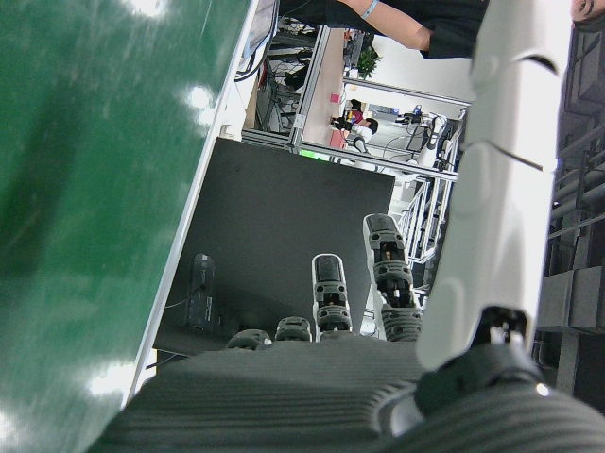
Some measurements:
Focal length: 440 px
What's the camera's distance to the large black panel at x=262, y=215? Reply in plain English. That's 60.9 cm.
